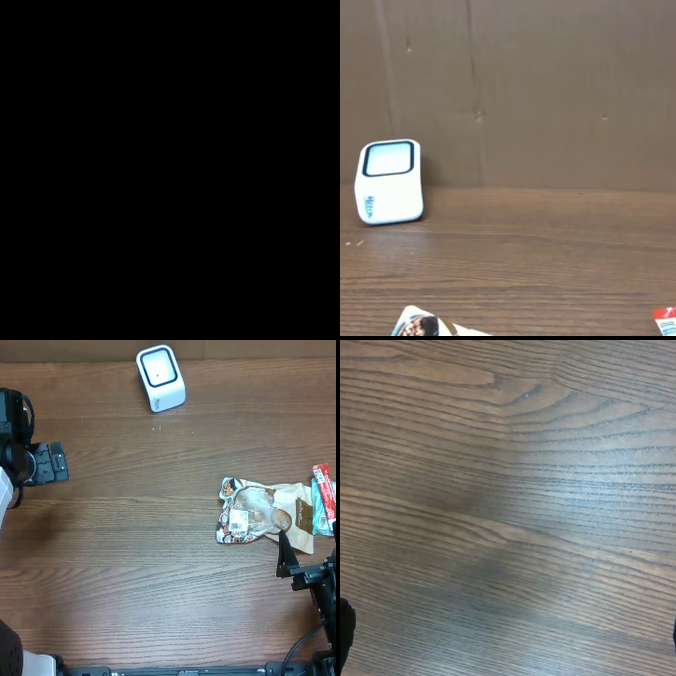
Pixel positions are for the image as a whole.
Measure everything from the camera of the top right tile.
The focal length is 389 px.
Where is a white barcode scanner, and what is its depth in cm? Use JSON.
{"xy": [389, 183], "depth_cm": 52.6}
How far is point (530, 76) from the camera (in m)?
0.564
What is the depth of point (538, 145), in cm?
60.5
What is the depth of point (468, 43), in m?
0.562
